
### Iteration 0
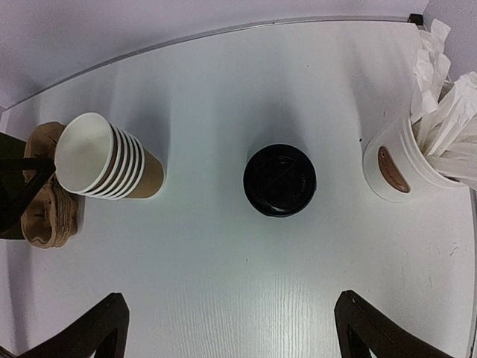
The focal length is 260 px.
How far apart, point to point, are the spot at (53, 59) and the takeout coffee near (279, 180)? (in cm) 56
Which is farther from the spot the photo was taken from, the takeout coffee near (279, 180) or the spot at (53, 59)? spot at (53, 59)
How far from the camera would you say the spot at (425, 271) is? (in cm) 28

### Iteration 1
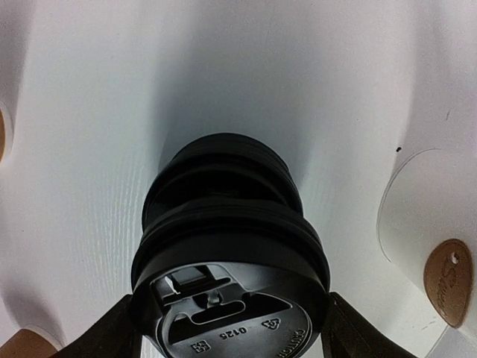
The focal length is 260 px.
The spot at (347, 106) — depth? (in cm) 15
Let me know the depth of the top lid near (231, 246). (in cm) 7

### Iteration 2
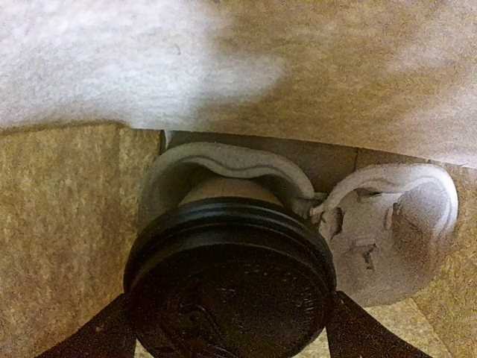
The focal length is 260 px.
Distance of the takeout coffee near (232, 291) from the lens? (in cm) 8
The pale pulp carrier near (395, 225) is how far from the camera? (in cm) 17
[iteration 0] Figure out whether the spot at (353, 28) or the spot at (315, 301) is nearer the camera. spot at (315, 301)
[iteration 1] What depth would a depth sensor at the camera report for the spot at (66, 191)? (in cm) 16

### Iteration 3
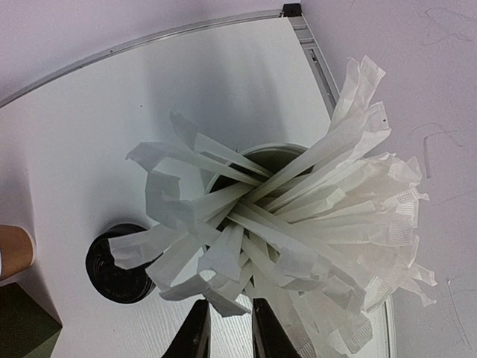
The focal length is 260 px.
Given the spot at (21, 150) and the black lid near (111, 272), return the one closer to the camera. black lid near (111, 272)
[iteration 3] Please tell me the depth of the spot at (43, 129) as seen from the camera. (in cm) 31
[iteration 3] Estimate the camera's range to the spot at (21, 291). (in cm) 28
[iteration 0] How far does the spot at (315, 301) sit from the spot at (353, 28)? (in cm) 45
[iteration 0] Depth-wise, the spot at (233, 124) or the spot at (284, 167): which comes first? spot at (284, 167)
